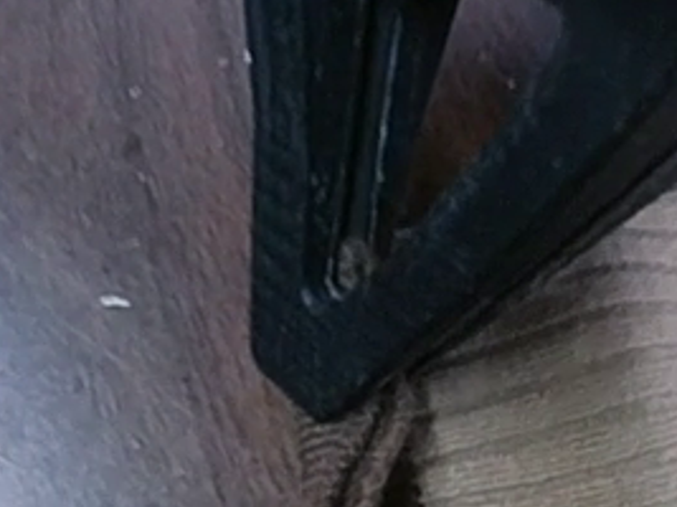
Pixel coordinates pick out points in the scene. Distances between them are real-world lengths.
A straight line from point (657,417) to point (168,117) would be 0.09 m long.
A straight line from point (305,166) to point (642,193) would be 0.04 m long.
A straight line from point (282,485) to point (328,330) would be 0.03 m long.
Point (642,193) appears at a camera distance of 0.09 m.
